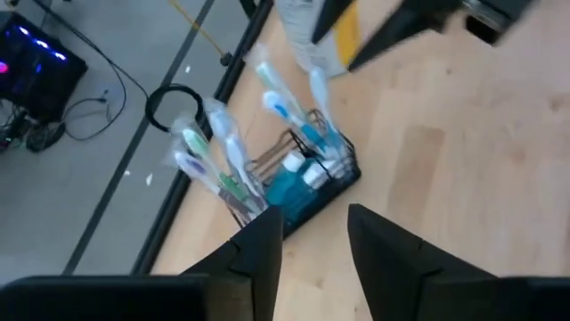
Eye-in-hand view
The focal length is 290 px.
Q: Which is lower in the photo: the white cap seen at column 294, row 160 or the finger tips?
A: the finger tips
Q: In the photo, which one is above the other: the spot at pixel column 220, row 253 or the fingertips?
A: the fingertips
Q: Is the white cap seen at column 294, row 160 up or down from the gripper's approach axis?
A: down
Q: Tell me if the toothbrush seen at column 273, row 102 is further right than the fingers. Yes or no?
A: no
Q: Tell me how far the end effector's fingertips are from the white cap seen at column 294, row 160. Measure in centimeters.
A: 25.1 centimeters
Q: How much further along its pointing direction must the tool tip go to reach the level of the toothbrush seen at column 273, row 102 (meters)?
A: 0.176 meters
